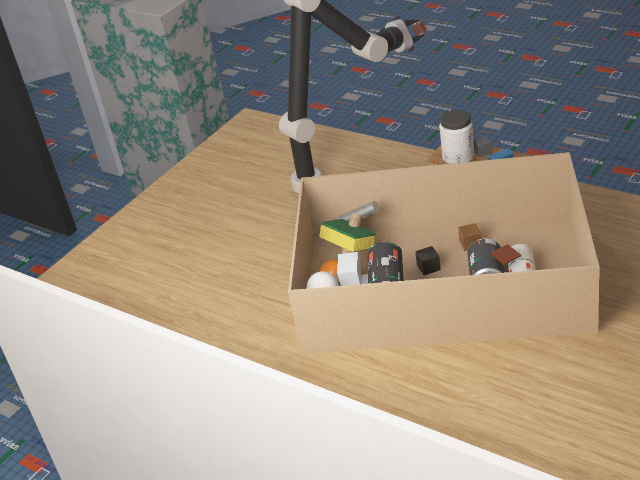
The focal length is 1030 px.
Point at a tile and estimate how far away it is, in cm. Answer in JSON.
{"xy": [505, 254], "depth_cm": 217.1}
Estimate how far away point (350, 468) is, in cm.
187.2
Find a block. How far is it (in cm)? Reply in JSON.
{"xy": [482, 146], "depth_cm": 241.9}
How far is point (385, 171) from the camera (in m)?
2.323
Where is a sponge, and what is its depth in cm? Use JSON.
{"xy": [347, 235], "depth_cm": 224.8}
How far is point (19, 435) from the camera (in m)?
3.219
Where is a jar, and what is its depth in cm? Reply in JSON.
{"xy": [456, 136], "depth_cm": 236.7}
